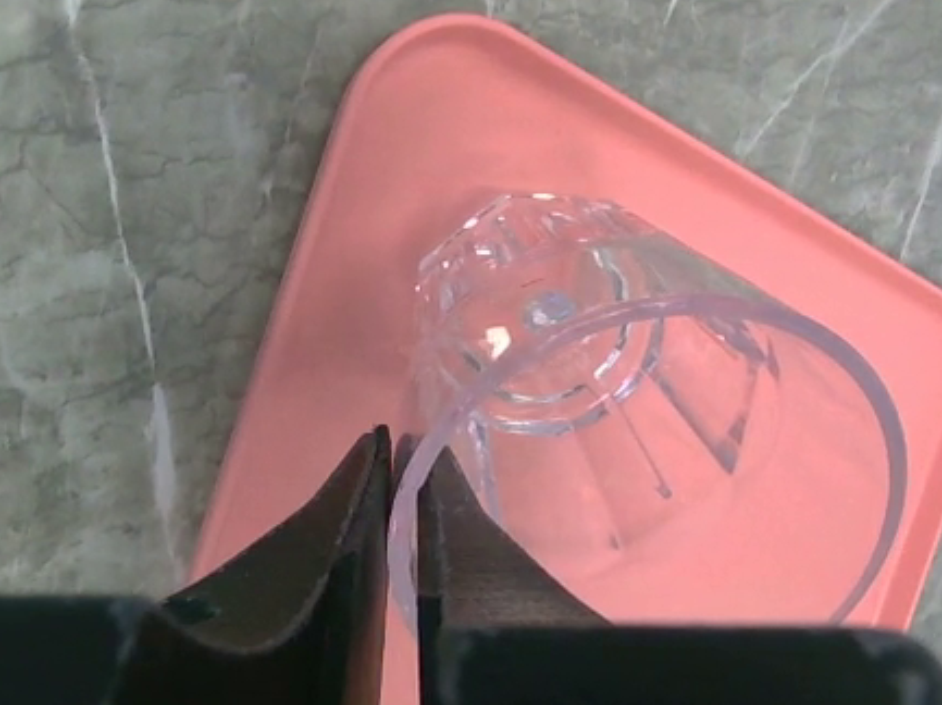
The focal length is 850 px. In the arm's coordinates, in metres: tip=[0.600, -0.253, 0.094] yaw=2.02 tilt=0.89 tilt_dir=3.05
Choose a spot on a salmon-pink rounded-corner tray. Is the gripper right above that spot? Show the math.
Salmon-pink rounded-corner tray: at (462, 112)
Going straight down, the gripper lands at: (271, 391)
Gap right in the picture ≈ 0.050 m
Gap up in the picture ≈ 0.068 m
Picture right, in the arm's axes = (cos(yaw), sin(yaw)) = (cos(2.02), sin(2.02)) = (-0.434, 0.901)
Picture up, in the arm's axes = (-sin(yaw), cos(yaw)) = (-0.901, -0.434)
Move = gap right × picture right + gap up × picture up = 0.050 × (-0.434, 0.901) + 0.068 × (-0.901, -0.434) = (-0.083, 0.016) m
Goal = tip + move = (0.600, -0.253) + (-0.083, 0.016) = (0.517, -0.237) m
Distance to move = √((-0.083)² + 0.016²) = 0.085 m
Lined up (within 0.02 m)? 0.085 ≥ 0.02, so no
